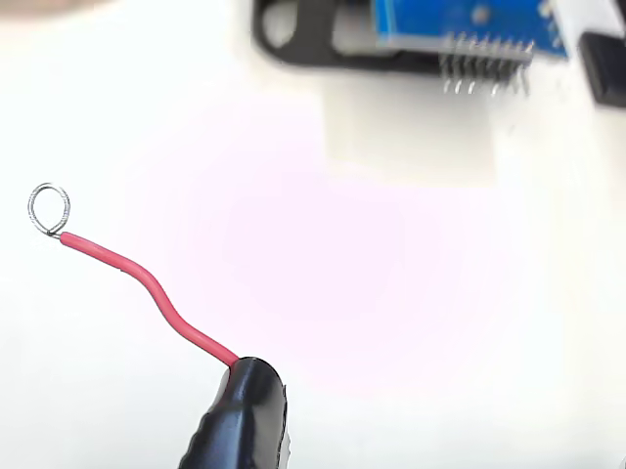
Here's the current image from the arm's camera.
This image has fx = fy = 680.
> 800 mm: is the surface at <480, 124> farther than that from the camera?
No.
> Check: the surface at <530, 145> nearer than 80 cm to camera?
Yes.
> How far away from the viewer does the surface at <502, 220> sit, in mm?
Looks like 313 mm.
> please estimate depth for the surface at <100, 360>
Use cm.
It's about 26.2 cm away.
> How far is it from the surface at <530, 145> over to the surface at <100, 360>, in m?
Around 0.235 m, point to point.
